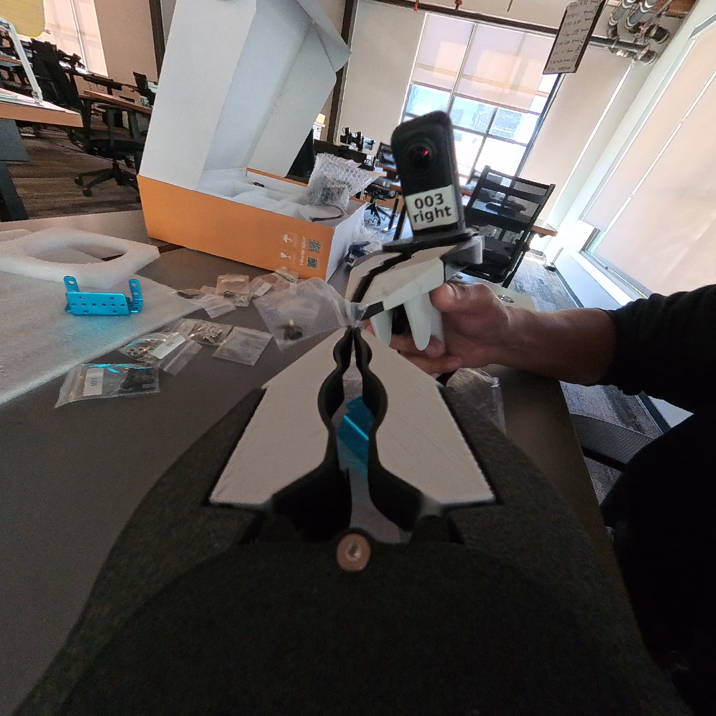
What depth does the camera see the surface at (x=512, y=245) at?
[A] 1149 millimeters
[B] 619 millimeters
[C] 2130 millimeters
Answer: [C] 2130 millimeters
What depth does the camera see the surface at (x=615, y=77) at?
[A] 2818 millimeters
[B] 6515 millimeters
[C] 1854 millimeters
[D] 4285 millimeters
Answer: [D] 4285 millimeters
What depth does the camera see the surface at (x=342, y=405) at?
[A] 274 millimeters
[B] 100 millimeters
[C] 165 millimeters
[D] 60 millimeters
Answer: [A] 274 millimeters
